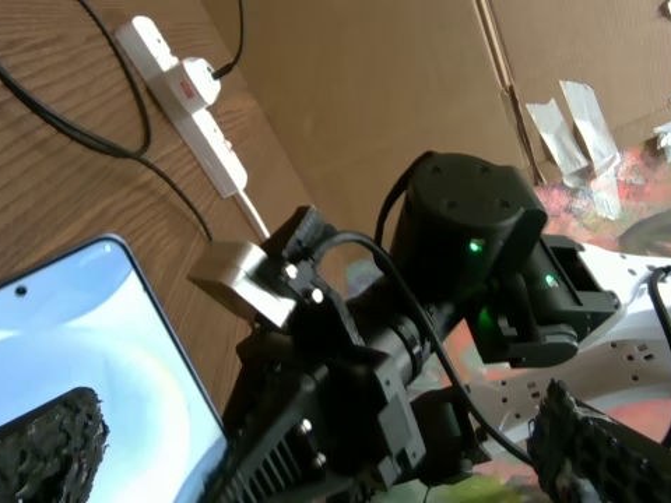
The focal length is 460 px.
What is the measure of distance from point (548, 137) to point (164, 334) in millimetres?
932

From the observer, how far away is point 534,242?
0.242 meters

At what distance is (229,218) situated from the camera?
0.523 m

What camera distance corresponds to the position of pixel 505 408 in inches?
17.38

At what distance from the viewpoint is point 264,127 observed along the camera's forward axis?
83.9cm

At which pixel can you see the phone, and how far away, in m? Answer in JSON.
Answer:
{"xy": [48, 336], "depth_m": 0.142}

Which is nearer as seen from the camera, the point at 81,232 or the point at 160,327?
the point at 160,327

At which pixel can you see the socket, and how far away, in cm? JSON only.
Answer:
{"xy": [189, 101], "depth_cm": 45.7}

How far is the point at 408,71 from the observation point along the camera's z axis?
2.769 ft

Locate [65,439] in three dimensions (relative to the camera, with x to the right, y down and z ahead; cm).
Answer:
(-4.9, 3.4, 8.0)

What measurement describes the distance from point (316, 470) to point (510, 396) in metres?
0.297

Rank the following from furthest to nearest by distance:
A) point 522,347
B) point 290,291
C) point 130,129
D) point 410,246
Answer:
point 130,129 → point 522,347 → point 410,246 → point 290,291

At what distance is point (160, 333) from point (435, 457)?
366 millimetres

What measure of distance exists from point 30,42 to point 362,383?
1.096 feet

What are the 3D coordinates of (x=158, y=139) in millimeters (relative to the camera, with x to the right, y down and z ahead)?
(-174, -110, 442)

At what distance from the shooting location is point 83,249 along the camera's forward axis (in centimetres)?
15.0

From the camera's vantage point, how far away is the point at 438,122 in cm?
89.2

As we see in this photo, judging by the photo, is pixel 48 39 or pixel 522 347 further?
pixel 48 39

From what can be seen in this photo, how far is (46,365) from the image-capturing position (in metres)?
0.142

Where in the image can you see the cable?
(48,115)
